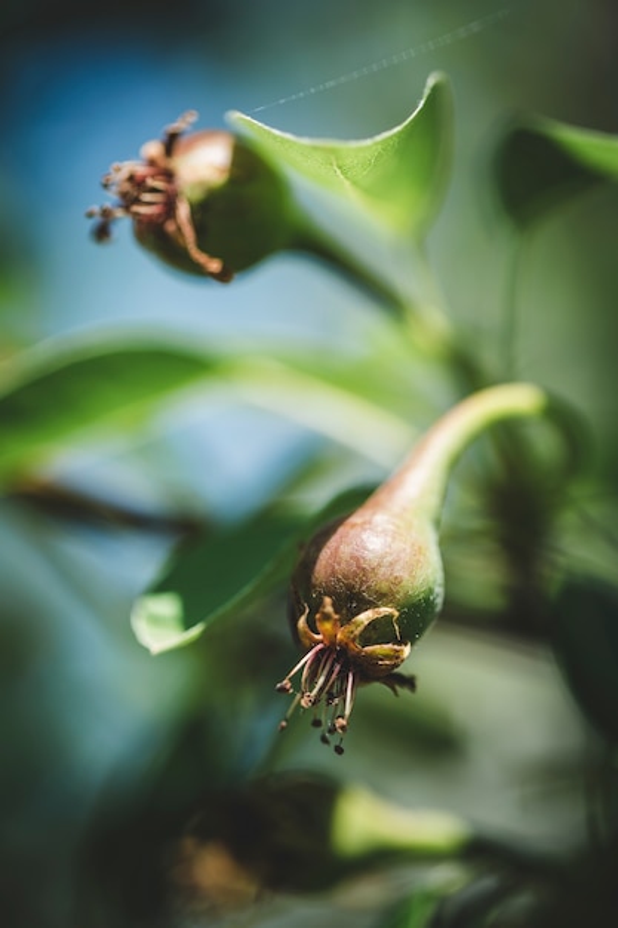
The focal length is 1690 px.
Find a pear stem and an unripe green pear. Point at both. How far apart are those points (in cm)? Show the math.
Pear stem: pixel (449, 446), depth ≈ 16.0 cm
Unripe green pear: pixel (384, 568), depth ≈ 14.3 cm
Gap in the image plane ≈ 1.3 cm
Depth gap = 16.0 − 14.3 = 1.7 cm
Straight-line distance = √(gap in the image plane² + depth gap²) = √(1.3² + 1.7²) = 2.1 cm
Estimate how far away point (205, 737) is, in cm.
21.7
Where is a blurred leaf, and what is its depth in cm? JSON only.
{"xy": [226, 572], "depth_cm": 16.4}
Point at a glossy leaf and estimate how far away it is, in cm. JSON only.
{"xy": [374, 163], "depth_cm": 14.9}
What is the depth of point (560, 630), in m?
0.18
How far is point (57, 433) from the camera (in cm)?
19.7
